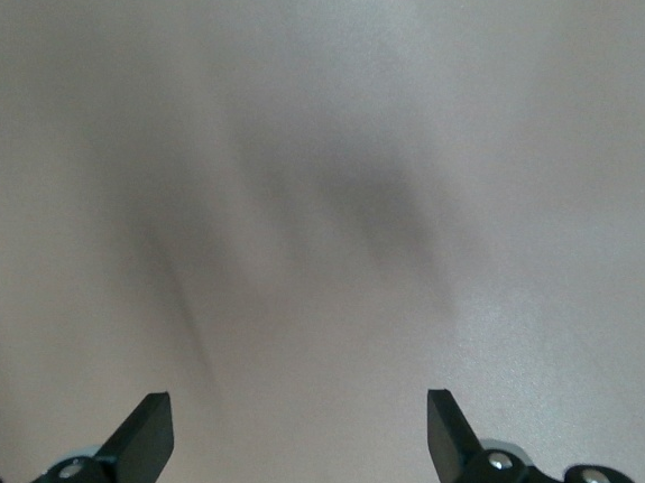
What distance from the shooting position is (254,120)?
12.50 inches

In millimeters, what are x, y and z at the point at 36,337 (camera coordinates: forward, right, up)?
(359, -236, -80)

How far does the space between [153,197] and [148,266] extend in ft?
0.17

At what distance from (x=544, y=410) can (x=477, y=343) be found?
5.6 cm

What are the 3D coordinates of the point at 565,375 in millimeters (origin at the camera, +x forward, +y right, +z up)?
(262, 149, -83)

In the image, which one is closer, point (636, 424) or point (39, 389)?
point (636, 424)

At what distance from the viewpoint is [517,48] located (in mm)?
275

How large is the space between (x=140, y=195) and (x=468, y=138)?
0.25 metres

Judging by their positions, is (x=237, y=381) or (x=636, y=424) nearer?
(x=636, y=424)

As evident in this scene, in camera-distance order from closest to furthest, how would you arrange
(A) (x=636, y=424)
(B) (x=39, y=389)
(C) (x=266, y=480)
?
(A) (x=636, y=424), (C) (x=266, y=480), (B) (x=39, y=389)

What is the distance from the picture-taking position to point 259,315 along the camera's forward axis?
12.27 inches

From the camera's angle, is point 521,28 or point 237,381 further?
point 237,381

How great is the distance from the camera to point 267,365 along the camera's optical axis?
309mm

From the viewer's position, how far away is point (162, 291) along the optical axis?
1.089 ft

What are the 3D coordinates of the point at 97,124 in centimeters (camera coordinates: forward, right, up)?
(35.1, -18.2, 9.4)

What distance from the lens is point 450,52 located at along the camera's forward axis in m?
0.28

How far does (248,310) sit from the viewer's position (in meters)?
0.31

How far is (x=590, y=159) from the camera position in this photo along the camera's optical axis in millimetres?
262

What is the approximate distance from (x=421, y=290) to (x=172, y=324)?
0.611 ft

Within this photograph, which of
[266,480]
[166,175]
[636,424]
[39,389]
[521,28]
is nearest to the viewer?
[636,424]

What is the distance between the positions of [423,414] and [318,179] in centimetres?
17.2

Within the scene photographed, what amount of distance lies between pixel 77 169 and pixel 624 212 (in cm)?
39.6

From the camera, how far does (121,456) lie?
0.12 metres
